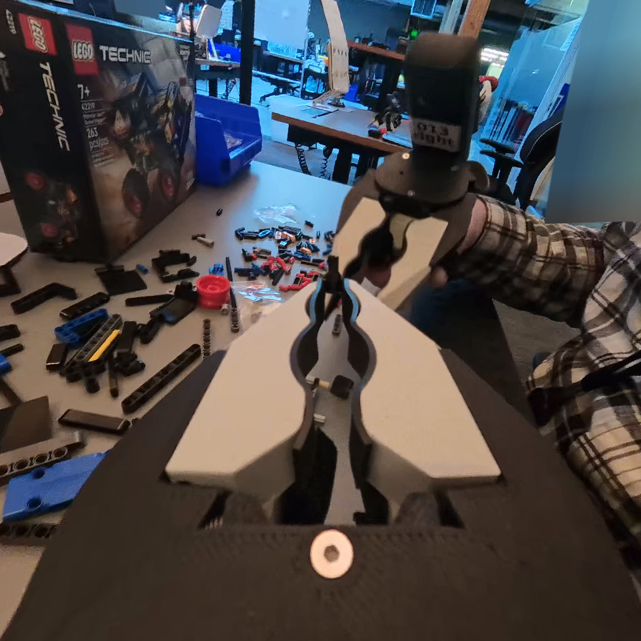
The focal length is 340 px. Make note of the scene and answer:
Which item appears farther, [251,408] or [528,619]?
[251,408]

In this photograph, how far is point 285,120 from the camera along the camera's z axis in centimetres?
162.4

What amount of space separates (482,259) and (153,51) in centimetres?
40.0

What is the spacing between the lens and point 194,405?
7.9 cm

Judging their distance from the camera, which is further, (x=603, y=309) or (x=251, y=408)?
(x=603, y=309)

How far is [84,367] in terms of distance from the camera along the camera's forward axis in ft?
0.81

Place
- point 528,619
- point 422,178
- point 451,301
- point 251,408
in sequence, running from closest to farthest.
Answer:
point 528,619
point 251,408
point 422,178
point 451,301

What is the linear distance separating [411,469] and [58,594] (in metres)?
0.06

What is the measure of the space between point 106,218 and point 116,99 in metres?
0.10

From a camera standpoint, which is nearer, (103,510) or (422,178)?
(103,510)

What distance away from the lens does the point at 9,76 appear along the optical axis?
0.847ft

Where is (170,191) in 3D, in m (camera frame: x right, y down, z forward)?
(-0.196, -0.171, 0.459)

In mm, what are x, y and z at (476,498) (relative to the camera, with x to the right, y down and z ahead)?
(28, 32, 59)

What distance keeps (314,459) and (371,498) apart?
0.140 ft

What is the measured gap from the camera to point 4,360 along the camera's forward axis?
238 millimetres

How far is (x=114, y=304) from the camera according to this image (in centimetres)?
31.1

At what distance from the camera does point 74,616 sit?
0.05 metres

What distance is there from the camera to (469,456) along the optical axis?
0.216 feet

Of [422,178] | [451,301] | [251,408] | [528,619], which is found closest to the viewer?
[528,619]

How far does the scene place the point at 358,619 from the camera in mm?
43

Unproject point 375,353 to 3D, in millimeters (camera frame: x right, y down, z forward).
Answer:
(16, 9, 93)

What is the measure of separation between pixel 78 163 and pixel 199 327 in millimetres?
169

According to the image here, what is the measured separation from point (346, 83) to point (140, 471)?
255.7 centimetres
